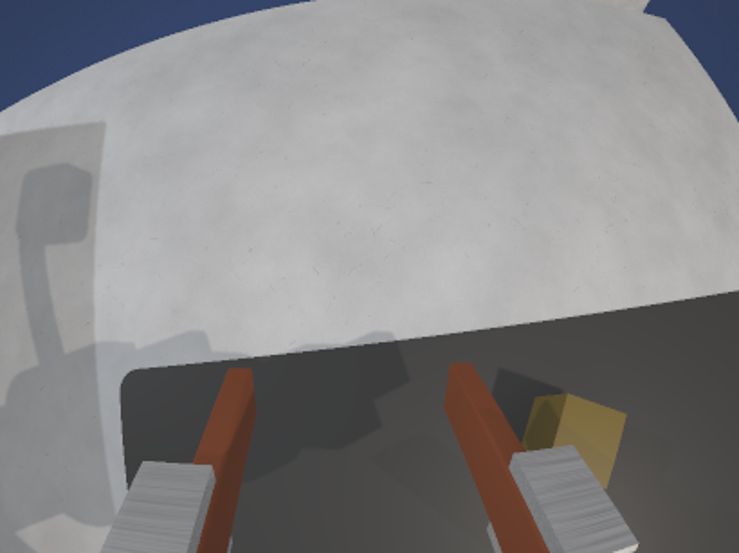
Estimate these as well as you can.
Please give the three-axis offset from the jaws to the cube located at (577, 429). Answer in mm.
right by 100, down by 16, back by 17
What's the left-right and up-down distance between where the gripper is pointing and point (78, 462)? Answer in mm.
left by 155, down by 67
Which way is point (518, 240), left or right of the gripper jaws?
right
